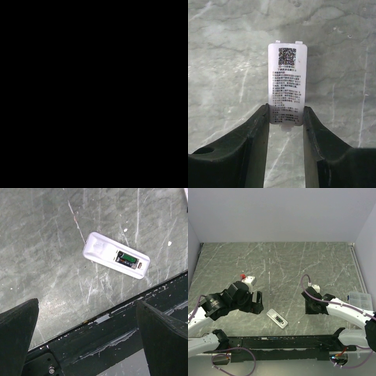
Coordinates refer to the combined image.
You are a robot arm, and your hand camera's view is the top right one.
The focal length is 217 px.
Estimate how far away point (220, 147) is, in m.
0.075
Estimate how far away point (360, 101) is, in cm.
16.5
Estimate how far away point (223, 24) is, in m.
0.148
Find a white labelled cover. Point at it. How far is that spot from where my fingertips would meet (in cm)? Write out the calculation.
Where the fingertips would meet: at (286, 110), depth ≈ 14.9 cm
White labelled cover: at (287, 78), depth ≈ 13.7 cm
Ahead = object depth − fingertip depth = 13.7 − 14.9 = -1.2 cm
Right of the fingertips ≈ 0.2 cm
Down from the fingertips ≈ -2.1 cm
Distance = √(ahead² + right² + down²) = √((-1.2)² + 0.2² + (-2.1)²) = 2.4 cm
